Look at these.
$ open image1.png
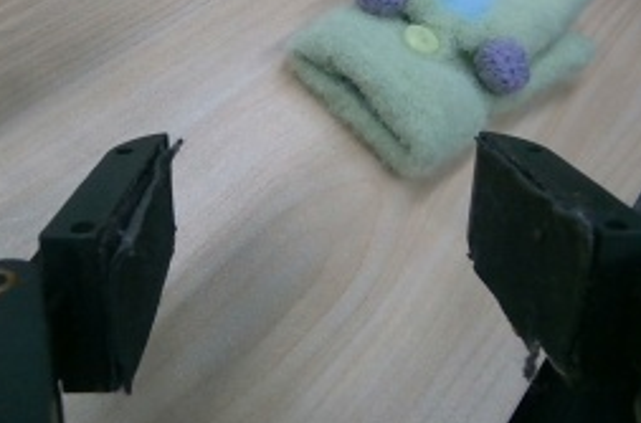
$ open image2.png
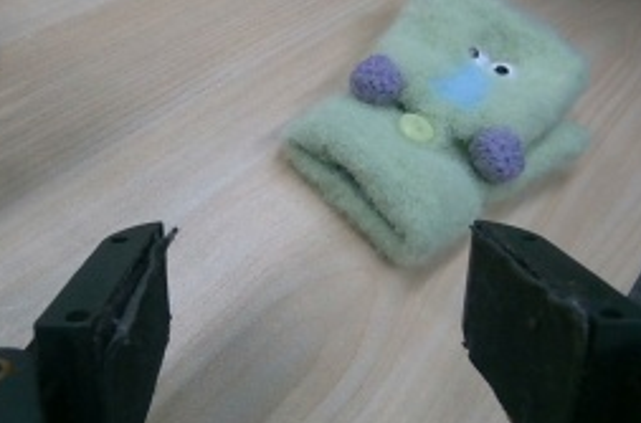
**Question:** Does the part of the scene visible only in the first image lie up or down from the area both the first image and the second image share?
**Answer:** Down

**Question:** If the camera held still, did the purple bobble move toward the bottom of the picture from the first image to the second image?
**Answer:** Yes

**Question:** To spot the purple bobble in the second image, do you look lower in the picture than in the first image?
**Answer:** Yes

